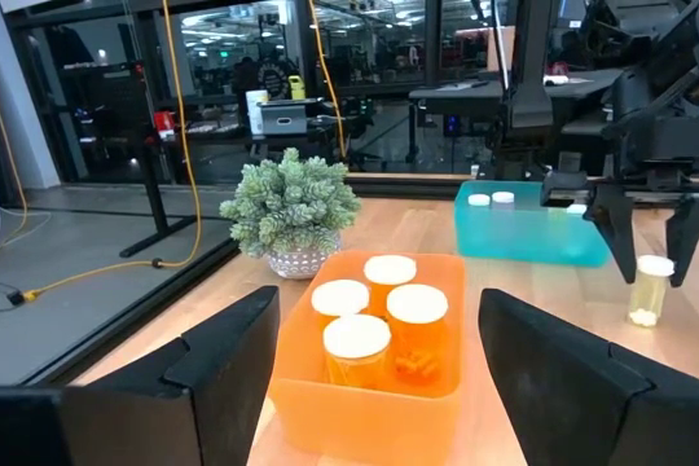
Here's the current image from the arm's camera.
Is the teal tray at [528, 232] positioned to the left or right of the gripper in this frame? Right
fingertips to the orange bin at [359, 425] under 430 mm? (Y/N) Y
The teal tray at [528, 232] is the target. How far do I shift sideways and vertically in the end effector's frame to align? Right by 0.202 m, down by 0.104 m
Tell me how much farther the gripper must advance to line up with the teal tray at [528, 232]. 0.361 m
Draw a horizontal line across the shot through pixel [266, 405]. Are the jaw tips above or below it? Above
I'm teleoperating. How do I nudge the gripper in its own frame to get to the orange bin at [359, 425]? Left by 0.001 m, down by 0.138 m, forward by 0.103 m
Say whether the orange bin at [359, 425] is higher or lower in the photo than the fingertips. Lower
